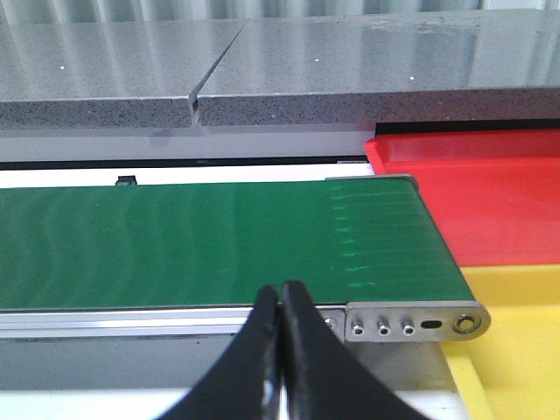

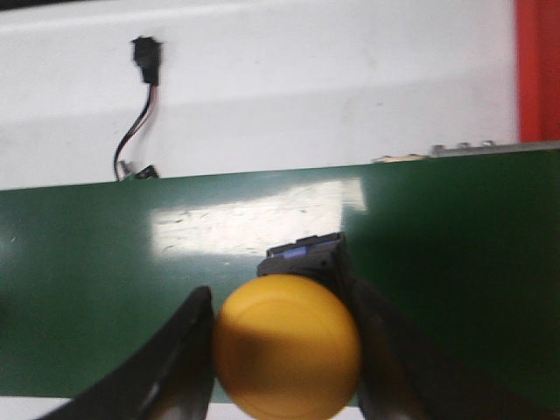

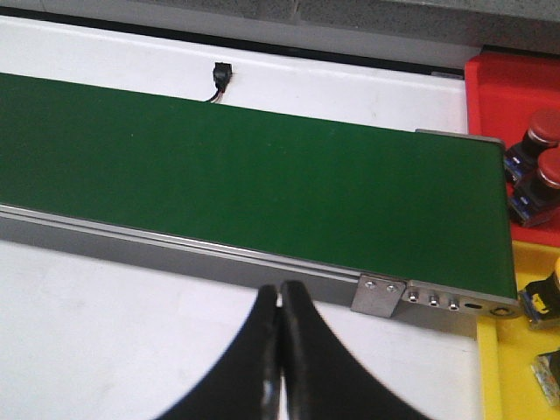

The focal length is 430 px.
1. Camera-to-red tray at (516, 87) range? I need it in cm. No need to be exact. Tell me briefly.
The depth is 52 cm.
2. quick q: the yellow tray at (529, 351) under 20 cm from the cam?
no
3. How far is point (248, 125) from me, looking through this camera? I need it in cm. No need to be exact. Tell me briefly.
Maybe 40 cm.
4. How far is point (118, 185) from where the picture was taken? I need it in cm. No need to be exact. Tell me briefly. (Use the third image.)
Estimated at 36 cm.
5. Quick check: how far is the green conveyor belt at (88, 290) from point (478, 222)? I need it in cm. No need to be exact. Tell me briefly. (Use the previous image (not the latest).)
Around 26 cm, point to point.
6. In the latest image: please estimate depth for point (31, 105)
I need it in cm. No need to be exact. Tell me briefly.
Roughly 42 cm.
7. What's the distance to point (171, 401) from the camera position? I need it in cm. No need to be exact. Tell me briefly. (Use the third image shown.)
33 cm.
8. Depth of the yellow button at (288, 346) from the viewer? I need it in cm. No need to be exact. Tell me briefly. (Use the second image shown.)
The yellow button at (288, 346) sits about 9 cm away.
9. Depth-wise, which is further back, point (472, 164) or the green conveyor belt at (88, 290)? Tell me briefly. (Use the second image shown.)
The green conveyor belt at (88, 290), it's more distant.
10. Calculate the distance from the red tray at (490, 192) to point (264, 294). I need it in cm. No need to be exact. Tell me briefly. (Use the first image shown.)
I'd say 45 cm.
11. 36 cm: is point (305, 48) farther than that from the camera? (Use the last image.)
yes
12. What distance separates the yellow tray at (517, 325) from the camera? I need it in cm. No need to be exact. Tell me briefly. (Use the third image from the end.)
Looks like 32 cm.
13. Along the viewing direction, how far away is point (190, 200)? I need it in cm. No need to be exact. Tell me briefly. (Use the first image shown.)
Estimated at 35 cm.
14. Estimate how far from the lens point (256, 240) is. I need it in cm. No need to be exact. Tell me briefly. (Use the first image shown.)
The camera is 30 cm from point (256, 240).
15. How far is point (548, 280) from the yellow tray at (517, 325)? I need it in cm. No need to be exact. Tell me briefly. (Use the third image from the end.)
Straight line: 4 cm.
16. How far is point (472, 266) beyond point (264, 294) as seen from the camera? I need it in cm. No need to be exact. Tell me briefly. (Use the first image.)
22 cm farther.
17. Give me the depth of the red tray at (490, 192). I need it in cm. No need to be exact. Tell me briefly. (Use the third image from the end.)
The red tray at (490, 192) sits about 48 cm away.
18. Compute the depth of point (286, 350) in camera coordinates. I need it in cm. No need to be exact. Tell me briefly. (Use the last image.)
Estimated at 9 cm.
